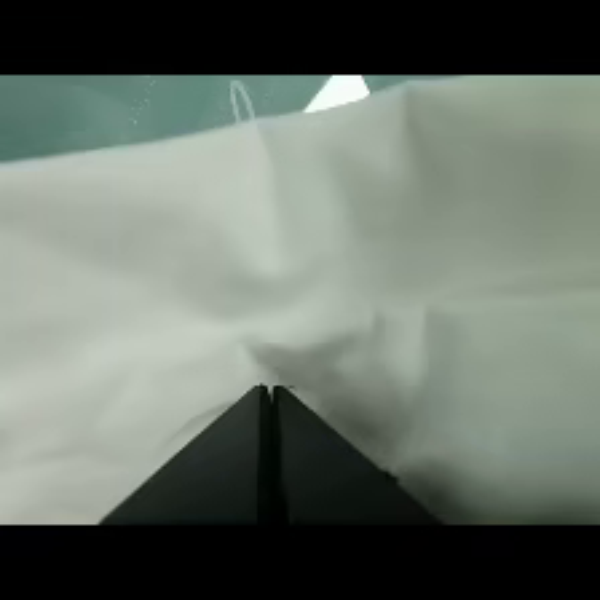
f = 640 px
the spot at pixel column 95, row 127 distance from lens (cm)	16.3
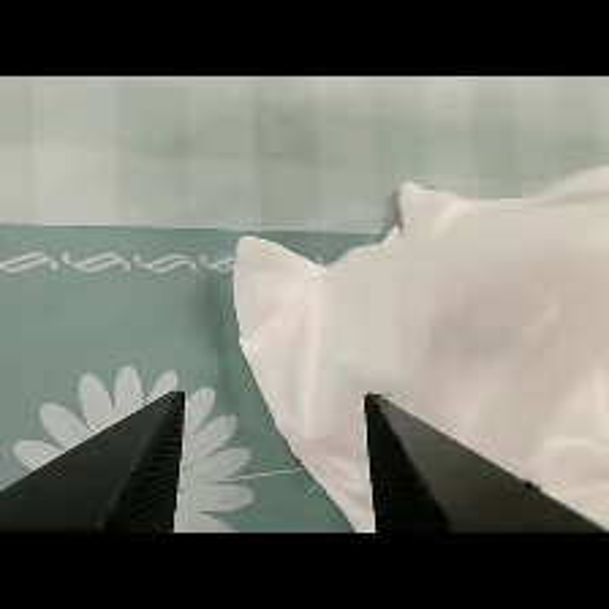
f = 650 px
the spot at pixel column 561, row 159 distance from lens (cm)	46.7
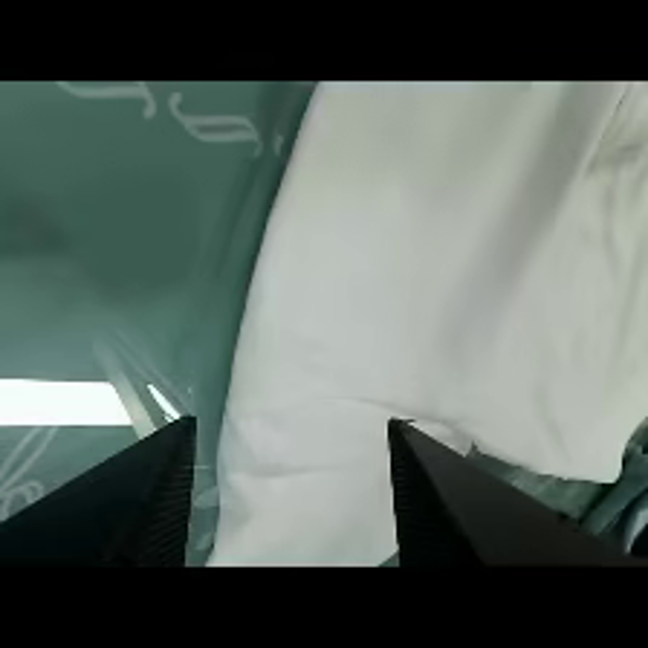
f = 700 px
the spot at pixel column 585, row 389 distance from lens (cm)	51.0
